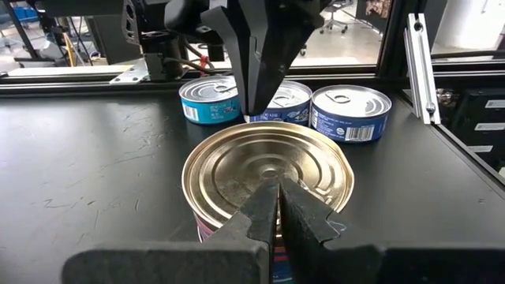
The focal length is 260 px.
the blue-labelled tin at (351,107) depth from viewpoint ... 11 inches
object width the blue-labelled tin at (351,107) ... 3 inches
